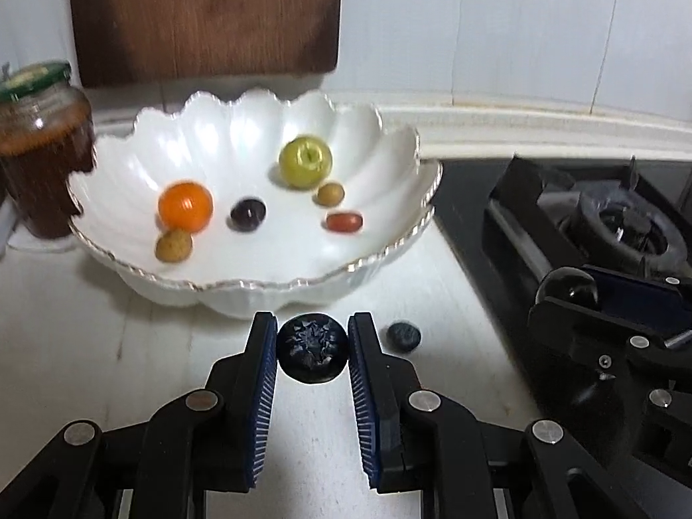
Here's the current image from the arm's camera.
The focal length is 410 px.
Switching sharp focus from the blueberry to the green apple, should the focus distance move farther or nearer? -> farther
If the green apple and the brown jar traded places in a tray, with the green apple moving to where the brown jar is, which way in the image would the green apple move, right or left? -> left
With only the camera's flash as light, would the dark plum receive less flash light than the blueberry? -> yes
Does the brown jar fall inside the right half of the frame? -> no
